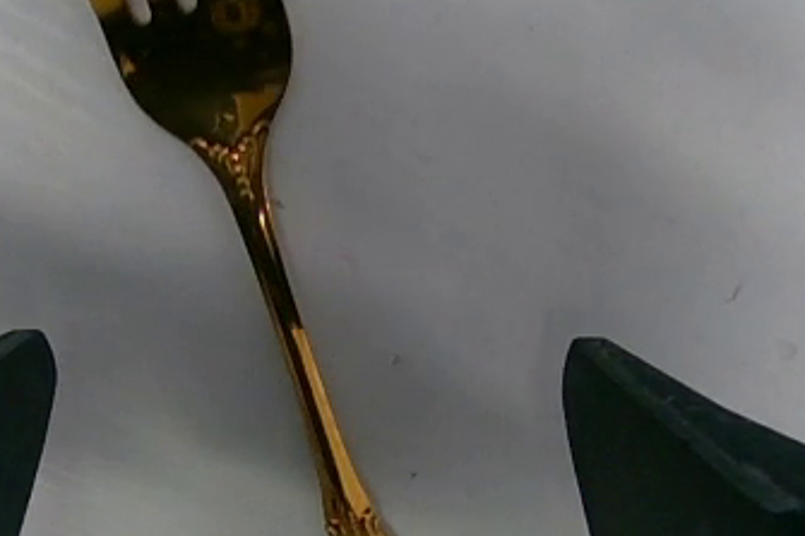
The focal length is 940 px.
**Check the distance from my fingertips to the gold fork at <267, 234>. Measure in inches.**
0.8

